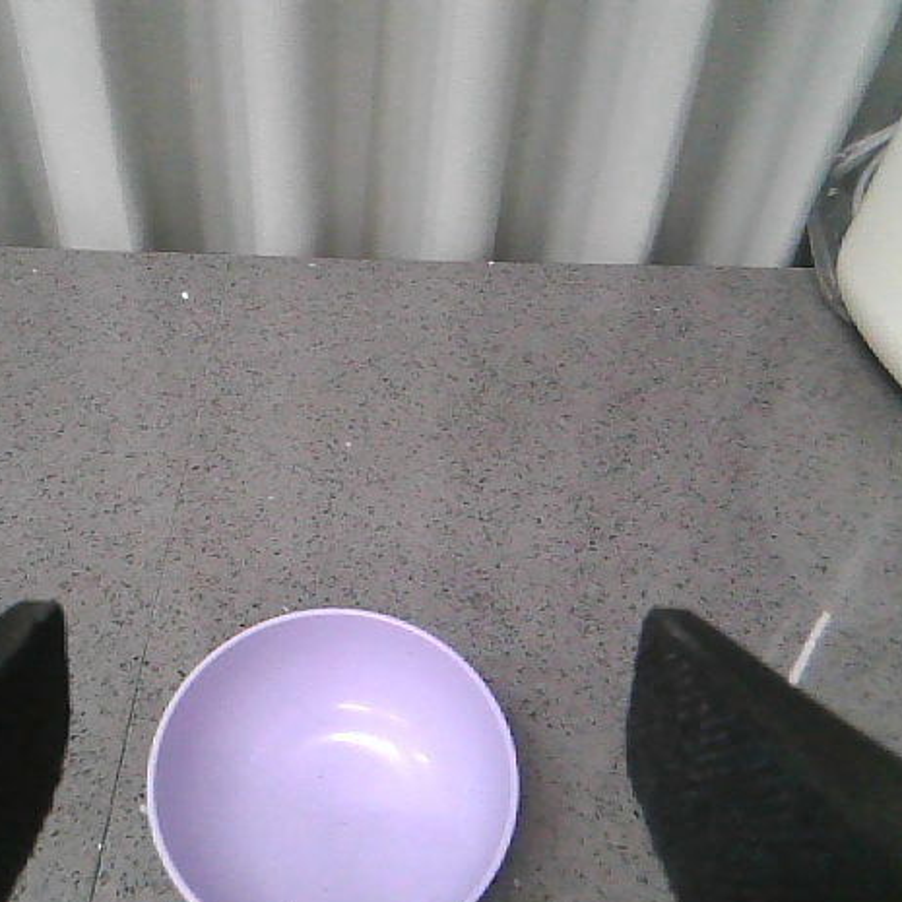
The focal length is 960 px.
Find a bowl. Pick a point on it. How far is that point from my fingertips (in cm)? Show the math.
Where the fingertips would meet: pixel (357, 678), depth ≈ 12.0 cm
Bowl: pixel (334, 767), depth ≈ 39.8 cm
Forward = object depth − fingertip depth = 39.8 − 12.0 = 27.8 cm
Right of the fingertips ≈ -0.9 cm
Down from the fingertips ≈ 10.5 cm
Straight-line distance = √(forward² + right² + down²) = √(27.8² + (-0.9)² + 10.5²) = 29.7 cm
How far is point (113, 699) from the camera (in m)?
0.435
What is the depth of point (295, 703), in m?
0.404
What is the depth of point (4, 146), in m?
0.693
